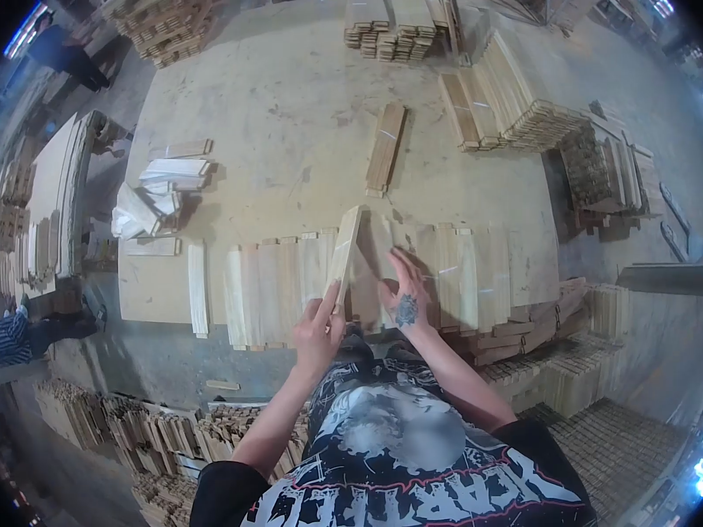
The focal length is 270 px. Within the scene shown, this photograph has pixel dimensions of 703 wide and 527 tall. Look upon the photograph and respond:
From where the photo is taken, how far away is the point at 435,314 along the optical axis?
56.3cm

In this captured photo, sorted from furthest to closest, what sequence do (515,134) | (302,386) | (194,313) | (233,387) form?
(233,387)
(194,313)
(515,134)
(302,386)

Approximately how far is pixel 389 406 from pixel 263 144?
2.011 feet

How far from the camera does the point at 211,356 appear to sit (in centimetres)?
138.8

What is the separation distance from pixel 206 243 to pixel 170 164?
25.8cm

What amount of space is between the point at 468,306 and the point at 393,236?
230 millimetres

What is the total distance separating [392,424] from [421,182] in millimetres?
495

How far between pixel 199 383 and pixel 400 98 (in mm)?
1790

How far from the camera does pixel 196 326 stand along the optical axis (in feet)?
1.859

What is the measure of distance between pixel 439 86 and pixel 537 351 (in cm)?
140.8

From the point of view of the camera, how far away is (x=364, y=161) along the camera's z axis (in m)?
0.587

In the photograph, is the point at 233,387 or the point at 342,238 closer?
the point at 342,238

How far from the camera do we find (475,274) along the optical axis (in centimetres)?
56.0

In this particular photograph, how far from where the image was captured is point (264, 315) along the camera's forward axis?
0.568m

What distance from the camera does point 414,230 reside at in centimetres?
57.4

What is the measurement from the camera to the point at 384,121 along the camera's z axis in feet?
1.883

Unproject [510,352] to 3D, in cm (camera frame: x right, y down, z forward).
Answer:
(72.9, 40.3, 103.3)

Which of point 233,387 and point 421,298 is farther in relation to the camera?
point 233,387

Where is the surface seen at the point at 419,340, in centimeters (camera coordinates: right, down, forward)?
(12.1, 13.7, 45.5)

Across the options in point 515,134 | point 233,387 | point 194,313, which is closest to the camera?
point 515,134

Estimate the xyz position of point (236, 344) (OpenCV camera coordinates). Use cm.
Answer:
(-26.6, 18.6, 56.3)

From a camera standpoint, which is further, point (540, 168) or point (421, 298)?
point (540, 168)

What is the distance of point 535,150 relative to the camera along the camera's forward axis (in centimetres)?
55.1
